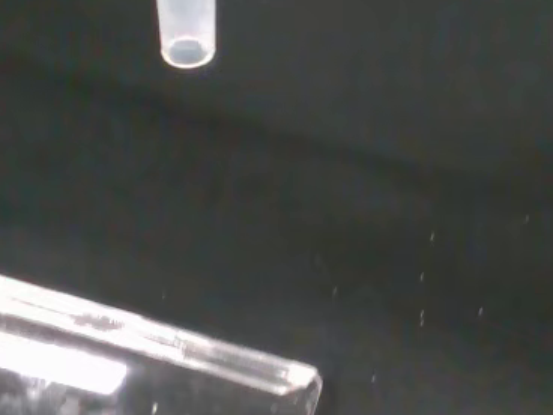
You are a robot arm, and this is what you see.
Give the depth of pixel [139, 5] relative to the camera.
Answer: Around 44.3 cm.
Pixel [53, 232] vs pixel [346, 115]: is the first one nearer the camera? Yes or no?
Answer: Yes.
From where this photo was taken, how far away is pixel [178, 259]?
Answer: Around 32.2 cm.
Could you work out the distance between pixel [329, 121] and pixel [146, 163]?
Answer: Around 8.3 cm.
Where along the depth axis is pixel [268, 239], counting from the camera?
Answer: Around 33.4 cm.
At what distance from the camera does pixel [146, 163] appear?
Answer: Around 35.8 cm.
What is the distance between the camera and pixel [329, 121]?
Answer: Around 39.3 cm.
